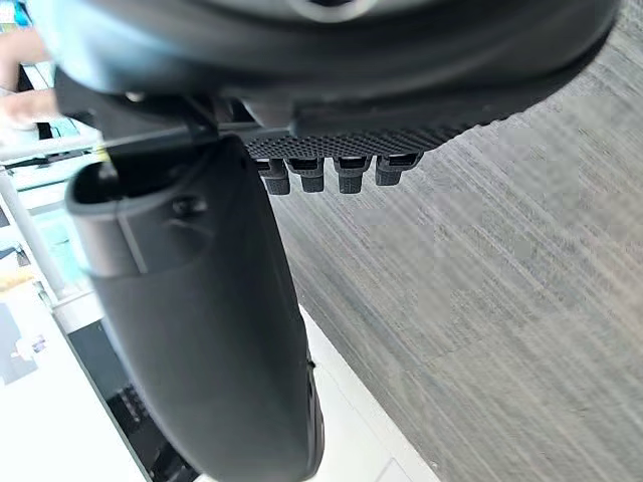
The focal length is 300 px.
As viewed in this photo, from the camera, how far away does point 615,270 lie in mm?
553

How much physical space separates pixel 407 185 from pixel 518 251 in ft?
0.961

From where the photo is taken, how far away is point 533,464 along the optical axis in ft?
2.715

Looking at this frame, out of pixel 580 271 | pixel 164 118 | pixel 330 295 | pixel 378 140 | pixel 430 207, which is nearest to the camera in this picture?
pixel 164 118

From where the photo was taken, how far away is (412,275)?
87.5 cm

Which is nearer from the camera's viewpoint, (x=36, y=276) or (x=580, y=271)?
(x=580, y=271)

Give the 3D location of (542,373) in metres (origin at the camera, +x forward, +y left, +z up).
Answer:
(0.720, -0.511, -0.302)

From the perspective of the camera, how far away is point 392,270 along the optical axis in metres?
0.917

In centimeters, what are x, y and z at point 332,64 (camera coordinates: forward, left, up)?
(4.5, -0.1, 2.6)

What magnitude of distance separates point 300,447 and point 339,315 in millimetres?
1146

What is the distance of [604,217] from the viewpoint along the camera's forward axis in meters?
0.536

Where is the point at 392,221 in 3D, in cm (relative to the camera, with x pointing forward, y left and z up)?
(84.9, -18.4, 6.7)

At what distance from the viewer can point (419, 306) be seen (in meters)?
0.899

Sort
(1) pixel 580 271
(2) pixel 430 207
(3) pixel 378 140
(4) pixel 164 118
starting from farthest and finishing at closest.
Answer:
(2) pixel 430 207 > (1) pixel 580 271 > (3) pixel 378 140 > (4) pixel 164 118

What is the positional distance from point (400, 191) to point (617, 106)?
42.8cm

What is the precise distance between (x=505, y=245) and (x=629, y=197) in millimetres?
217

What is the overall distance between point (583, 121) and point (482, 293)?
410 millimetres

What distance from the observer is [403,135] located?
0.073 meters

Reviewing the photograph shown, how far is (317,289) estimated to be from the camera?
48.23 inches

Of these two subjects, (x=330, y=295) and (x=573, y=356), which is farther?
(x=330, y=295)

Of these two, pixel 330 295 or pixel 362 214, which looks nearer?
pixel 362 214

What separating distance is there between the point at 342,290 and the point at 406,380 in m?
0.378

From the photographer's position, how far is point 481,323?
781 millimetres
